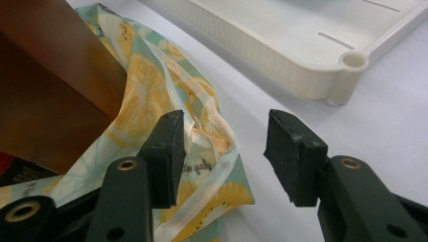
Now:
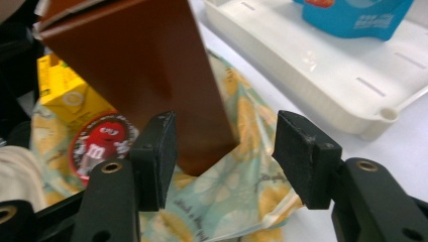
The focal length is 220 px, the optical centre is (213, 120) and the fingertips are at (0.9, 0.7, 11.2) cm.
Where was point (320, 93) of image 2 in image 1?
[274, 54]
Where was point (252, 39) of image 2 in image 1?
[190, 5]
